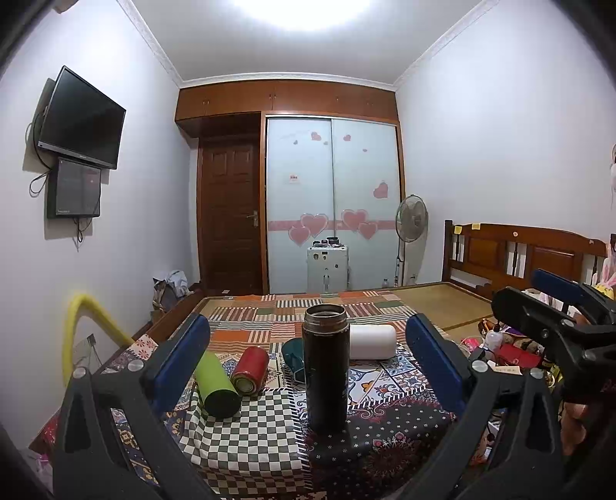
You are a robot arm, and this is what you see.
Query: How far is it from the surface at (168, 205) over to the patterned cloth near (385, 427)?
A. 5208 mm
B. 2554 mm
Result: B
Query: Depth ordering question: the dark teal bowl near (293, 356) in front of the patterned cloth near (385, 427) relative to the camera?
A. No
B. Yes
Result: A
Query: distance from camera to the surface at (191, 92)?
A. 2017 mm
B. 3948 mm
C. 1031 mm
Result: A
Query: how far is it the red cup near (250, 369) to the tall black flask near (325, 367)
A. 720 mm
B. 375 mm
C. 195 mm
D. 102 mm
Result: C
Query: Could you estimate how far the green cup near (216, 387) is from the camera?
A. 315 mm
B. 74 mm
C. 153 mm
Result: A
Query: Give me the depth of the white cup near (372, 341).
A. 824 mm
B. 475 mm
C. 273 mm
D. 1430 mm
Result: B
